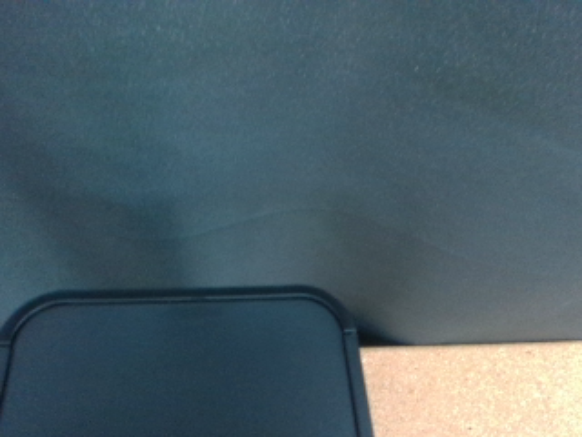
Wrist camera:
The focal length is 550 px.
Query: Checking: how far is the dark backdrop at (291, 146) from my camera right now? Answer in a sentence.
Result: The camera is separated from the dark backdrop at (291, 146) by 29.7 centimeters.
Query: I'm trying to figure out how much farther back the spot at pixel (222, 274) is than the spot at pixel (171, 132). Any idea? Answer in a sentence.
Result: The difference in camera distance, the spot at pixel (222, 274) minus the spot at pixel (171, 132), is 14.4 centimeters.
Query: Is the spot at pixel (444, 170) at less than 19 centimeters from the camera? Yes or no?
Result: no
Query: Say the depth of the spot at pixel (88, 244). Answer in a sentence.
Result: Along the camera's viewing axis, the spot at pixel (88, 244) is 35.9 centimeters out.
Query: Please tell me the depth of the spot at pixel (351, 221) as seen from the camera. Answer in a sentence.
Result: From the viewpoint of this photo, the spot at pixel (351, 221) is 37.3 centimeters away.
